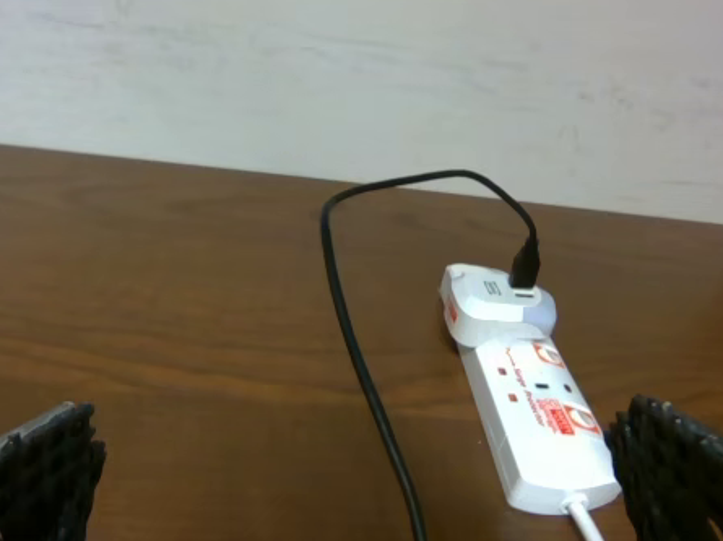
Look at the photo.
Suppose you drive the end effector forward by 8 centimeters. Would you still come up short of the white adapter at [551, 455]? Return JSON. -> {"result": true}
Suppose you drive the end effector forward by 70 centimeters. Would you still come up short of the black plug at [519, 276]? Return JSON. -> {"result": false}
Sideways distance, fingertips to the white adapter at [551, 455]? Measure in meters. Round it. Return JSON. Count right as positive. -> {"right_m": 0.11}
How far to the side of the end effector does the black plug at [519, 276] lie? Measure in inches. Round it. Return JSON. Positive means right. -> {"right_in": 5}
